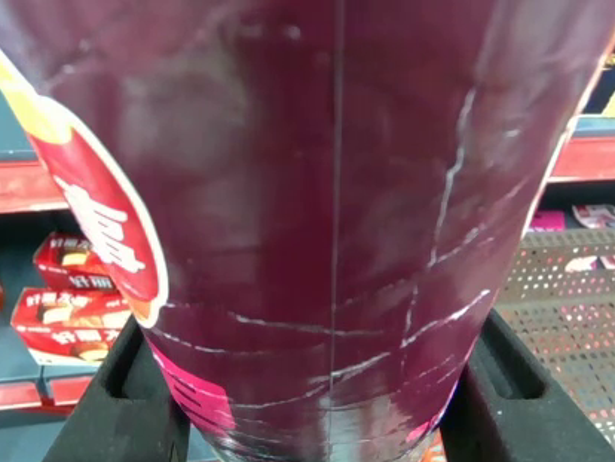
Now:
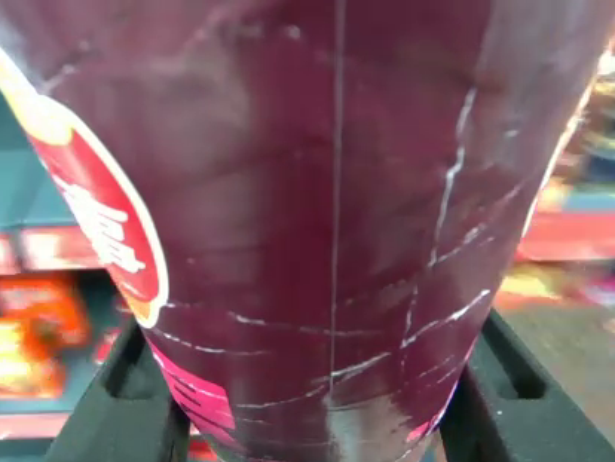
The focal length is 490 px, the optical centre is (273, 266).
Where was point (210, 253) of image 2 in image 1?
on the gripper
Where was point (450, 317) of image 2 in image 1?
on the gripper
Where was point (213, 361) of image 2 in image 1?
on the gripper
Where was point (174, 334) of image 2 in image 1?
on the gripper
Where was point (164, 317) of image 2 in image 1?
on the gripper
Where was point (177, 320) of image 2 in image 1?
on the gripper
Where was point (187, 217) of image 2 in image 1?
on the gripper
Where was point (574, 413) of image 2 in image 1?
on the gripper
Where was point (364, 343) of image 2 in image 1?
on the gripper
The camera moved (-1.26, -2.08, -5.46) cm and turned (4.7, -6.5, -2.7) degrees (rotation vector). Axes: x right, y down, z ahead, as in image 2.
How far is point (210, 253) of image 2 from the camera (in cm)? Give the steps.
Match in image 1: it moves with the camera, so can't triangulate
Depth ≈ 5.1 cm
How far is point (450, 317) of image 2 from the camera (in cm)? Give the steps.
Match in image 1: it moves with the camera, so can't triangulate
Depth ≈ 6.2 cm
